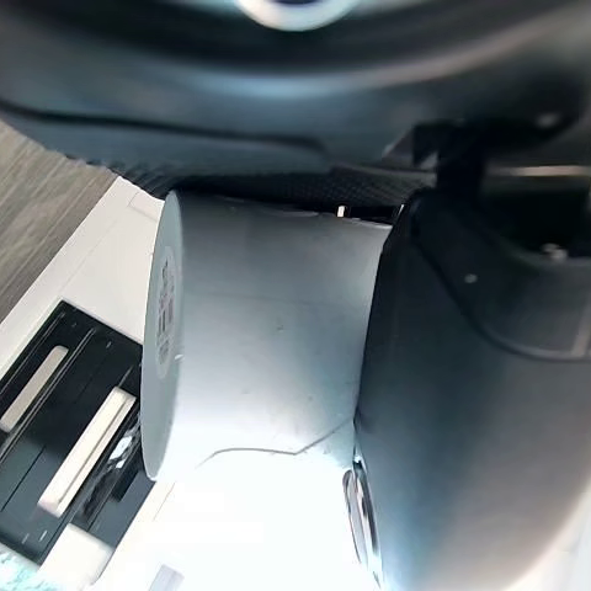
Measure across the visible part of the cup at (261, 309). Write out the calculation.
Actual size ~ 5.3 cm
Endpoints: (240, 448), (277, 208)
Size in pixels = sqrt((277 - 240)**2 + (448 - 208)**2) = 243 px
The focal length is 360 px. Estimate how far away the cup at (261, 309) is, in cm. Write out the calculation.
Distance = focal length * actual size / size in pixels = 360 * 5.3 / 243 = 7.9 cm
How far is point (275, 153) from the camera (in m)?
0.052
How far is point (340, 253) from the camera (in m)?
0.082
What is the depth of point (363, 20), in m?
0.038
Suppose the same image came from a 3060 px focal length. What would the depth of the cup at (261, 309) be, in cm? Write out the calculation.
Distance = focal length * actual size / size in pixels = 3060 * 5.3 / 243 = 66.7 cm
